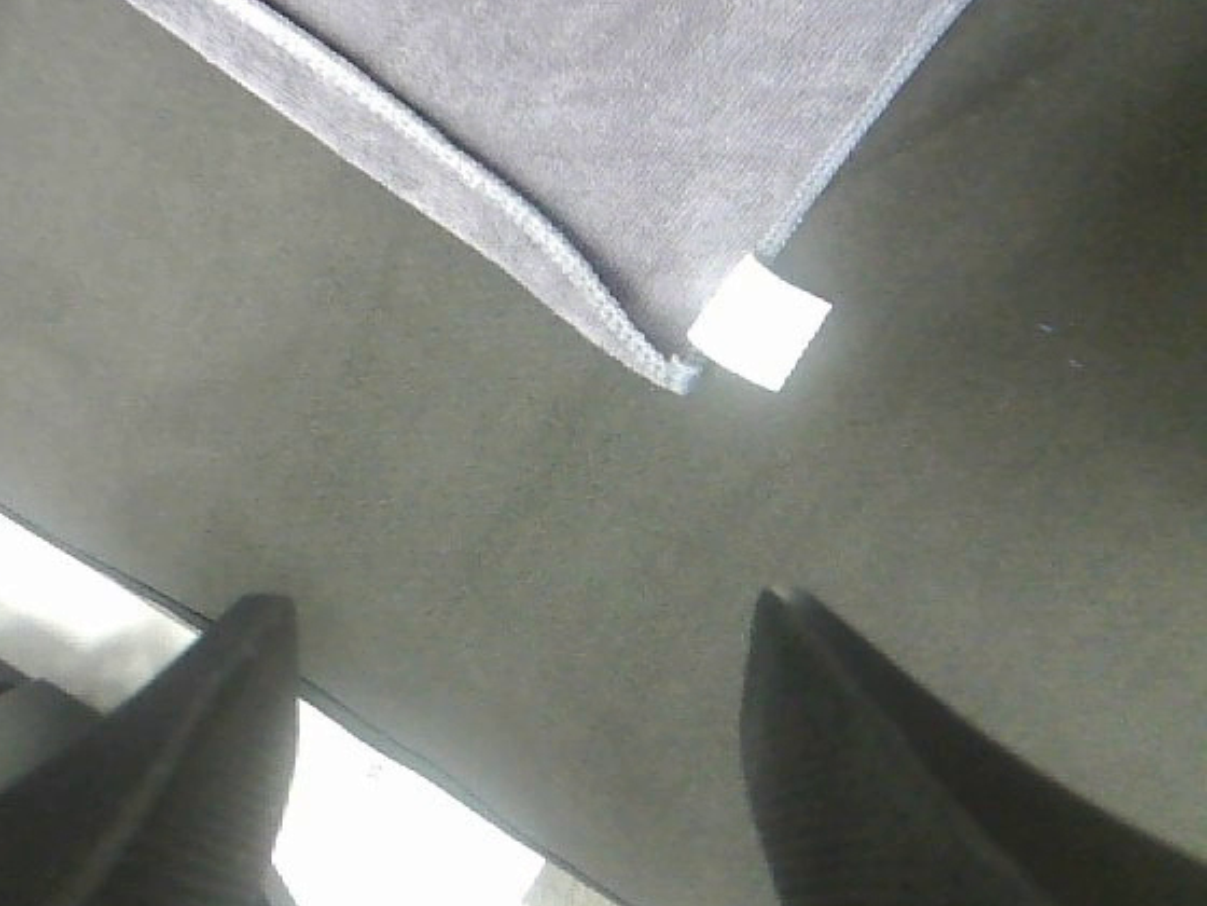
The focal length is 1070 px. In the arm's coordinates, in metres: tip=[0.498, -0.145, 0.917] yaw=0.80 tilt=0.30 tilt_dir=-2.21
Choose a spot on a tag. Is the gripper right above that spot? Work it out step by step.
Tag: at (759, 324)
Spot straight below the gripper: (698, 269)
Offset right in the image ≈ 0.017 m
Offset up in the image ≈ -0.012 m
Image right, in the arm's axes = (cos(yaw), sin(yaw)) = (cos(0.80), sin(0.80)) = (0.697, 0.717)
Image up, in the arm's axes = (-sin(yaw), cos(yaw)) = (-0.717, 0.697)
Move = offset right × image right + offset up × image up = 0.017 × (0.697, 0.717) + (-0.012) × (-0.717, 0.697) = (0.020, 0.004) m
New position = tip + move = (0.498, -0.145) + (0.020, 0.004) = (0.518, -0.141) m
Length of the move = √(0.020² + 0.004²) = 0.02040 m
Lined up (within 0.02 m)? 0.02040 ≥ 0.02, so no
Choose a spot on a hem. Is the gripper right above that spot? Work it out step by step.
Hem: at (501, 210)
Spot straight below the gripper: (698, 269)
Offset right in the image ≈ -0.050 m
Offset up in the image ≈ 0.011 m
Image right, in the arm's axes = (cos(yaw), sin(yaw)) = (cos(0.80), sin(0.80)) = (0.697, 0.717)
Image up, in the arm's axes = (-sin(yaw), cos(yaw)) = (-0.717, 0.697)
Move = offset right × image right + offset up × image up = -0.050 × (0.697, 0.717) + 0.011 × (-0.717, 0.697) = (-0.043, -0.028) m
New position = tip + move = (0.498, -0.145) + (-0.043, -0.028) = (0.455, -0.173) m
Length of the move = √((-0.043)² + (-0.028)²) = 0.051 m
Lined up (within 0.02 m)? 0.051 ≥ 0.02, so no
